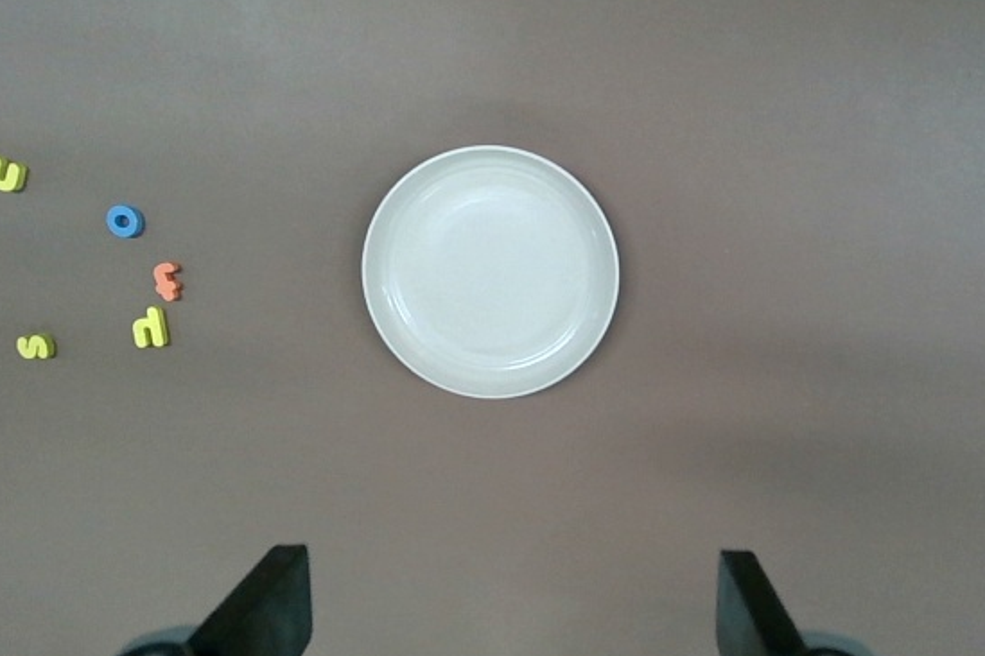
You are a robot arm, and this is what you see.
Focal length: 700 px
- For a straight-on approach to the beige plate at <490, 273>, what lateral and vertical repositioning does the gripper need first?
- left: 46 mm / up: 45 mm
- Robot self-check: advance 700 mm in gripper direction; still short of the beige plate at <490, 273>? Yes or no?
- no
